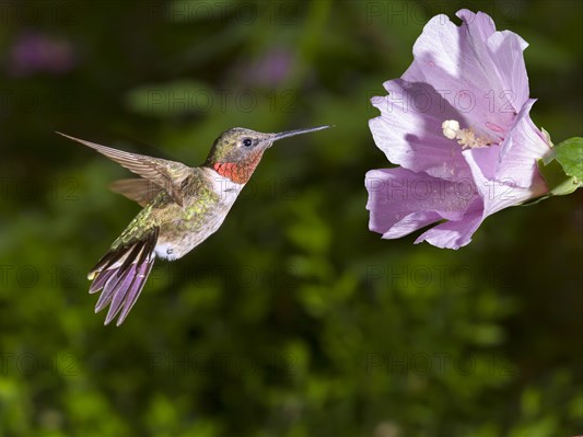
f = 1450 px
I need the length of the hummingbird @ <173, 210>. ~8.2 centimeters
